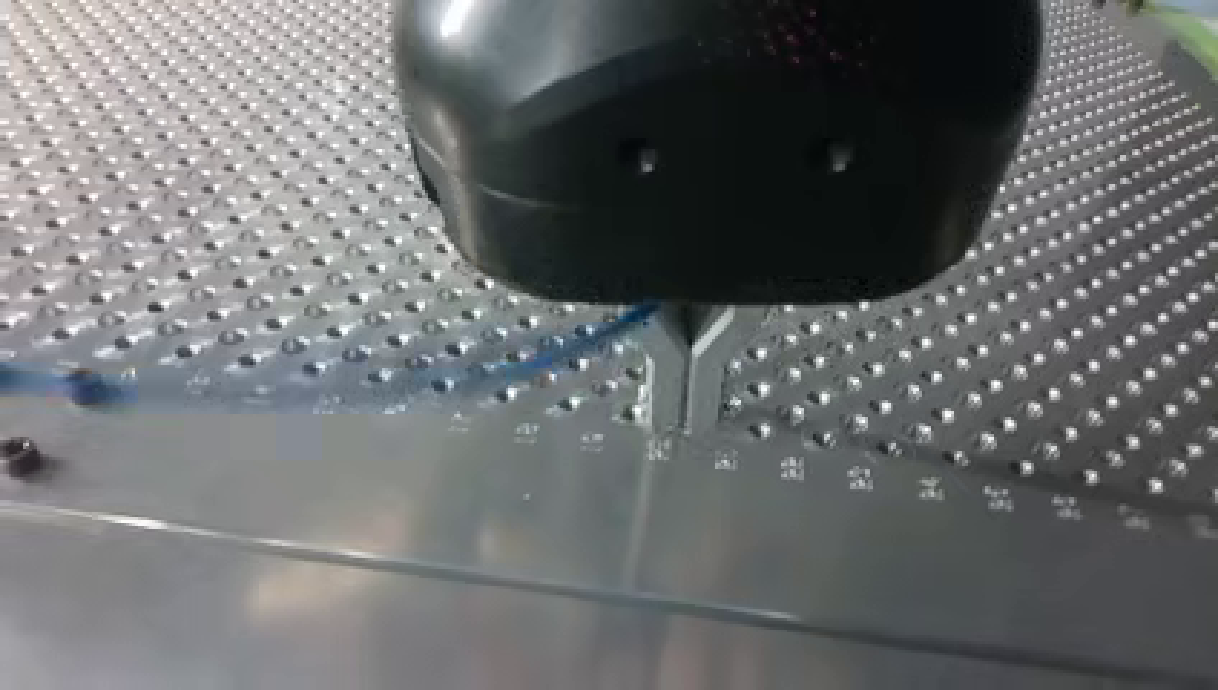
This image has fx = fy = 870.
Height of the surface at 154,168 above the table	0 millimetres
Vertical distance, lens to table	178 millimetres
